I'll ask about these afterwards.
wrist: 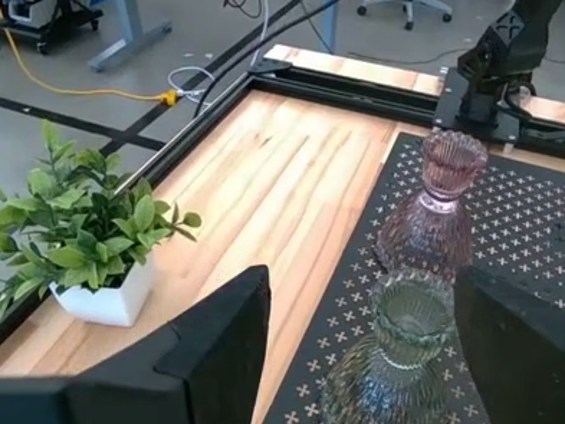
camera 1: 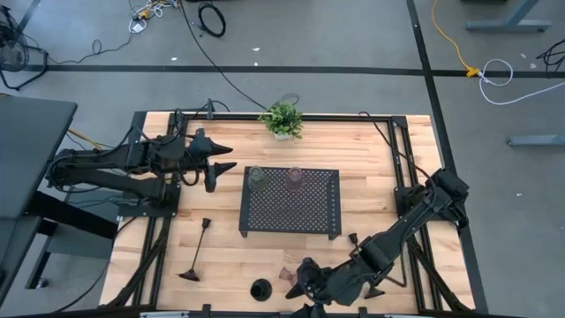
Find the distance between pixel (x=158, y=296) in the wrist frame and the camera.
Approximately 0.476 m

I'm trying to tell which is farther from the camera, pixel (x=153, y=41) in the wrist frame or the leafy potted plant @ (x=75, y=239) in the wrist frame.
Pixel (x=153, y=41) in the wrist frame

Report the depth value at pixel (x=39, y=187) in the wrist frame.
Approximately 0.358 m

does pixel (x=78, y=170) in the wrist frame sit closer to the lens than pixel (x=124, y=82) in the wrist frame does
Yes

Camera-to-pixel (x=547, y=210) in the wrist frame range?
Approximately 0.366 m

